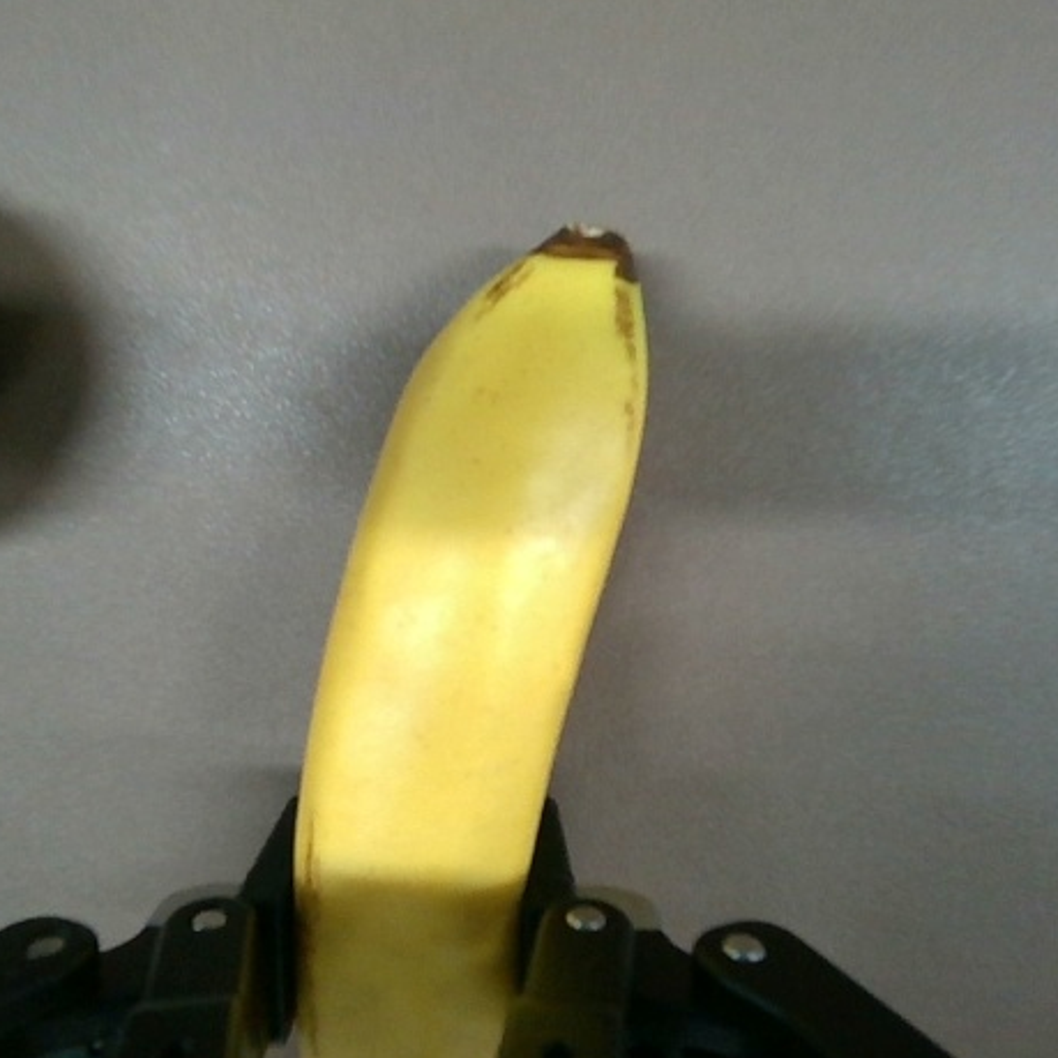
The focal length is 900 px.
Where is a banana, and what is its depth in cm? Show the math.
Position in the image: (496, 503)
Edge pixels: (330, 628), (572, 685)
Size in pixels = √((572 − 330)² + (685 − 628)²) = 249 px
Actual size ≈ 3.4 cm
Distance = focal length × actual size ÷ size in pixels = 900 × 3.4 ÷ 249 = 12.3 cm
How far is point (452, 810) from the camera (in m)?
0.118
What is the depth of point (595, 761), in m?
0.161
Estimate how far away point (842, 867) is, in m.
0.161
